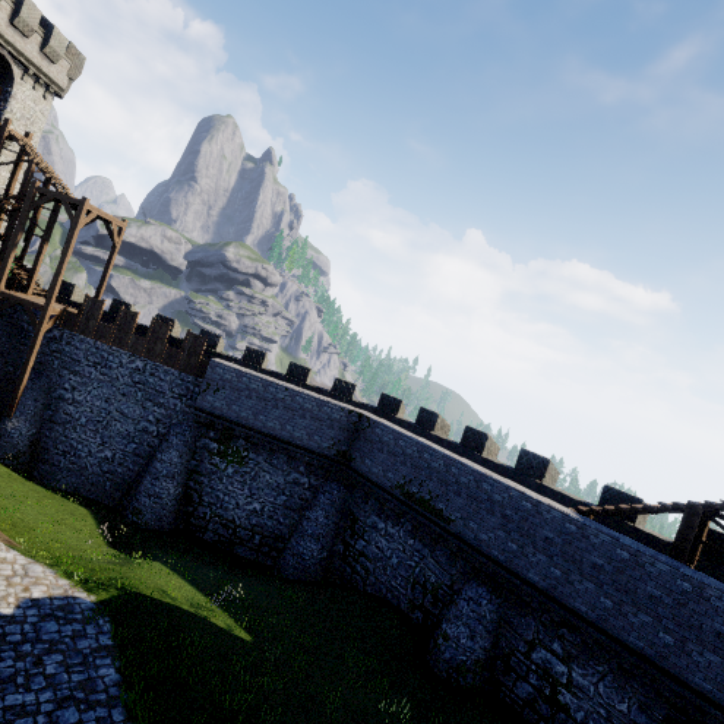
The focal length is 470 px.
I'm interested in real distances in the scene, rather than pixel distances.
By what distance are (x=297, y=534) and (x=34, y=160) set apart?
25.3 metres

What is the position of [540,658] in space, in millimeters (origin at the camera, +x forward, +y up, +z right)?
(16126, -9508, 5632)

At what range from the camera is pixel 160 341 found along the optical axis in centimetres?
2378

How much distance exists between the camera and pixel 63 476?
23962 mm

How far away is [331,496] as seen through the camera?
22.9m

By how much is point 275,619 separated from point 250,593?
7.08ft

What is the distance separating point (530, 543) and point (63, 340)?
2401cm

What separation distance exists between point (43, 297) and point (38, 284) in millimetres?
898

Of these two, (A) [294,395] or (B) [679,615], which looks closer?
(B) [679,615]

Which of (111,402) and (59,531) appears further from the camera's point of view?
(111,402)

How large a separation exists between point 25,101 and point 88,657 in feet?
108

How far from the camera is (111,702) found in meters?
10.4

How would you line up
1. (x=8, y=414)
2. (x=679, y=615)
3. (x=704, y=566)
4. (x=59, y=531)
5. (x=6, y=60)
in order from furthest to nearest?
(x=6, y=60)
(x=8, y=414)
(x=59, y=531)
(x=704, y=566)
(x=679, y=615)

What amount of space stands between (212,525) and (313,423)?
24.8 feet

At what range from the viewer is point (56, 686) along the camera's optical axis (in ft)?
33.5

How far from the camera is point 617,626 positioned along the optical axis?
1451cm

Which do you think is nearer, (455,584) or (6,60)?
(455,584)

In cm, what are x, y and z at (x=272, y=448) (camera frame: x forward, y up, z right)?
(2343, -430, -457)

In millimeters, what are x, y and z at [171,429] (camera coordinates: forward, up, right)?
(23488, -3443, -9855)

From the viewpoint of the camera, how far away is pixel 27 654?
10.7 meters

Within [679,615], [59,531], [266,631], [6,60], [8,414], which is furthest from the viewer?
[6,60]

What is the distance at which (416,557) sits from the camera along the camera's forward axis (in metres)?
19.9

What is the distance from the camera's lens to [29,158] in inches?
972
